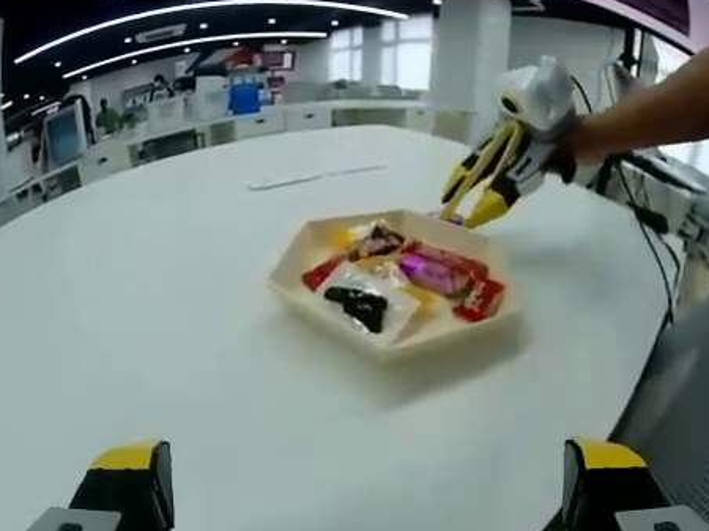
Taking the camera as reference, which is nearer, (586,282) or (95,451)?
(95,451)

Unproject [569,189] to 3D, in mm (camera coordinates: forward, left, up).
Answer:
(690, -529, 204)

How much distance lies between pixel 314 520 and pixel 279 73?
6.204 m

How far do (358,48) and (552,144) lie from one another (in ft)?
22.336

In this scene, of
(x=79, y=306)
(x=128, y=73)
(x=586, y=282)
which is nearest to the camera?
(x=79, y=306)

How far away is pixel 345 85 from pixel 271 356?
501.1 centimetres

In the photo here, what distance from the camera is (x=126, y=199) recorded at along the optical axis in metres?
0.591

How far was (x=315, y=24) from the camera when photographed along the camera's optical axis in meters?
5.349

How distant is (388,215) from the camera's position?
14.70 inches

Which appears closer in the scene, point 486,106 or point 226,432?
point 226,432

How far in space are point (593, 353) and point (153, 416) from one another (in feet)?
1.139

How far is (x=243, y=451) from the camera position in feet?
0.530

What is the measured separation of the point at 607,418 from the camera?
0.170 metres

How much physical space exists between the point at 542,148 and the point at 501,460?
0.982 feet

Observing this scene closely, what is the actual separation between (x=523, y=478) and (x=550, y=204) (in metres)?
0.567

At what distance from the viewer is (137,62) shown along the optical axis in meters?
4.649

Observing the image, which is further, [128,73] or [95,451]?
[128,73]

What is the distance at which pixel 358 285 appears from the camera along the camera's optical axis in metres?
0.265

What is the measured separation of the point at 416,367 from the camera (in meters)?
0.222

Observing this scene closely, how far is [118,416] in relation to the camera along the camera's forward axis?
0.169 metres

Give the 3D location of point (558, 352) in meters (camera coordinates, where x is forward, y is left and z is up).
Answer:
(0.230, -0.168, -0.067)

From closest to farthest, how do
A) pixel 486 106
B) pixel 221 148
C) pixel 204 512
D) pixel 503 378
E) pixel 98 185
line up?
1. pixel 204 512
2. pixel 503 378
3. pixel 98 185
4. pixel 221 148
5. pixel 486 106

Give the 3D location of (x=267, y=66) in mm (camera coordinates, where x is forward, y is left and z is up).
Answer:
(4920, 1501, 3495)
